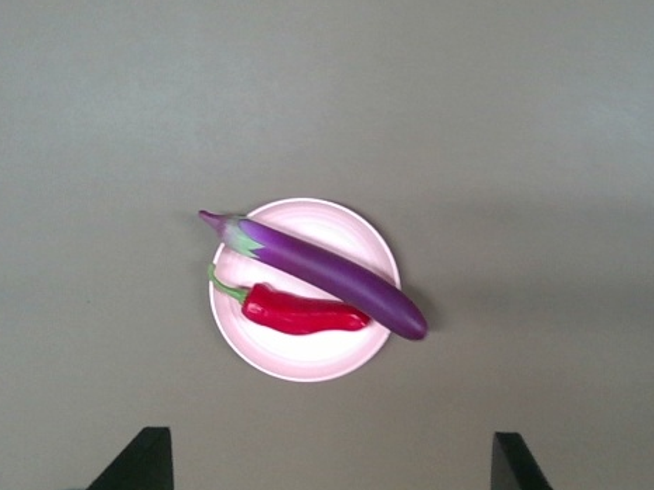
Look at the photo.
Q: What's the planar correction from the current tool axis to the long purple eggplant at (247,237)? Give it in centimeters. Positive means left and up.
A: [10.4, 5.1]
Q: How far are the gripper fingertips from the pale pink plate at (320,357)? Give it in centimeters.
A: 43.5
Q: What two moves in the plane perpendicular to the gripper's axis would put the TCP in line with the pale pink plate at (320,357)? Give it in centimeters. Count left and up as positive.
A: [4.0, -8.3]
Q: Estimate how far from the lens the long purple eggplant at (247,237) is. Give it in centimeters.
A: 52.1
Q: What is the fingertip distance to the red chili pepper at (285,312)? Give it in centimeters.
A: 40.2
